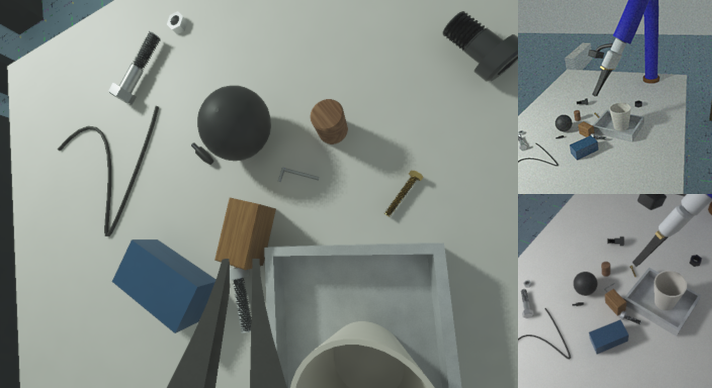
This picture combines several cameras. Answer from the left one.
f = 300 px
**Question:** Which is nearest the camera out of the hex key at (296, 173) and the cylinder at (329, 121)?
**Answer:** I'd say the cylinder.

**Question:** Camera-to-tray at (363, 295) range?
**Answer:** About 9.7 inches from the camera.

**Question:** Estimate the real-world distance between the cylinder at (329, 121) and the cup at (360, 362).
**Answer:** Best guess: 7.5 inches.

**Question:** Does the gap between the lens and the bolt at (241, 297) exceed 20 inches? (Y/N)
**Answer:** N

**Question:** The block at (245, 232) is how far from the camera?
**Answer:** About 9.7 inches.

